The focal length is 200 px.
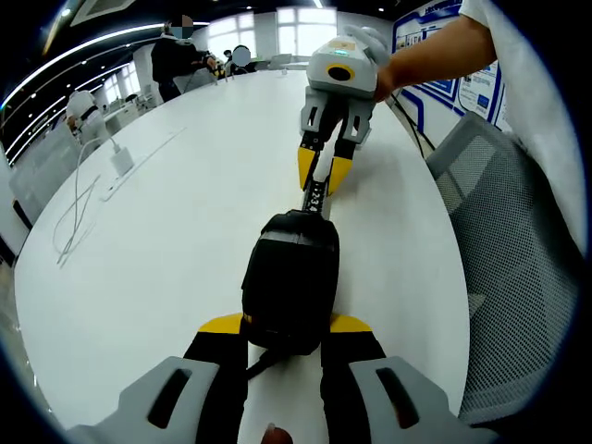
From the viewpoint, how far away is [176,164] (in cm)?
30.4

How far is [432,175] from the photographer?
30.4 cm

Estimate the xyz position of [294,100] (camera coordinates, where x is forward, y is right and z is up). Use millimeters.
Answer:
(545, 13, 406)

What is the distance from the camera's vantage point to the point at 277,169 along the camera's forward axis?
274mm

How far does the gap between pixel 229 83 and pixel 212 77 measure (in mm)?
319

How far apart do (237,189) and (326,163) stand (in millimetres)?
139

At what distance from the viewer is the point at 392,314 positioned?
0.14m

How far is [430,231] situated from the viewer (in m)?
0.20

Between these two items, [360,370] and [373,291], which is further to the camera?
[373,291]

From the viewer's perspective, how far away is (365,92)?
0.534ft

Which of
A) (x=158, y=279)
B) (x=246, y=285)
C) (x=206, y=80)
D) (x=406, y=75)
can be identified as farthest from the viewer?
(x=206, y=80)

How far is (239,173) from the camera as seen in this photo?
0.27 meters

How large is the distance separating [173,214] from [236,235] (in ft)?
0.33

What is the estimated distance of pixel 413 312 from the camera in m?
0.14

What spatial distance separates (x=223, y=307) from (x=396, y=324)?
150mm

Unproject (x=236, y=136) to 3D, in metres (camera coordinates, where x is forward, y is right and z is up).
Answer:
(0.361, -0.111, 0.181)

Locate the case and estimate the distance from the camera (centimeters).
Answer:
(289, 280), 8.4 centimeters

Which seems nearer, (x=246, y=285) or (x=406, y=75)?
(x=246, y=285)
